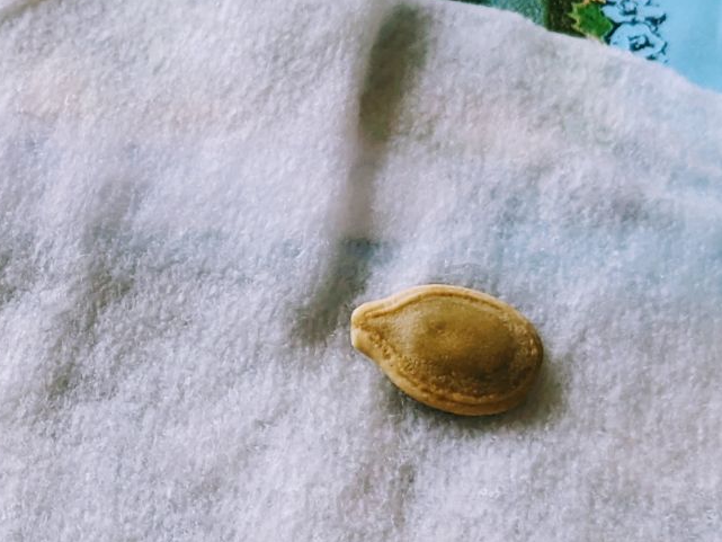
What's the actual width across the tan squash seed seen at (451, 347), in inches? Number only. 0.3
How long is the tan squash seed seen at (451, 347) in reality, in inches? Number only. 0.5
